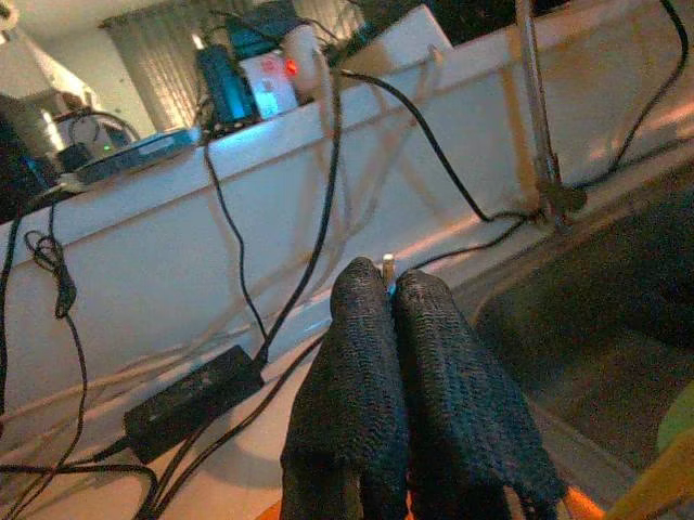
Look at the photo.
What is the distance between the camera and the spot at pixel x=107, y=324? (in inches)
Answer: 17.1 in
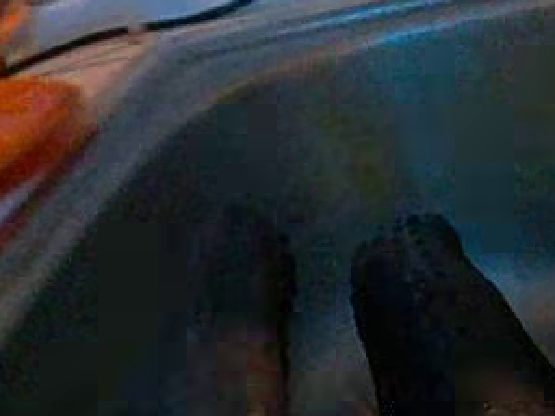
What is the distance between the camera and the spot at pixel x=379, y=253? (in inches)
Answer: 3.7 in
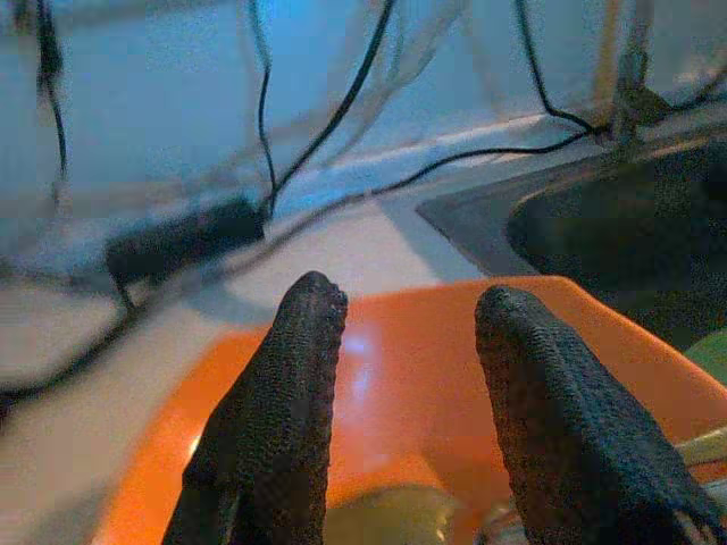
What is the distance between the camera and the spot at pixel x=416, y=64? (in inches)
Answer: 17.6 in
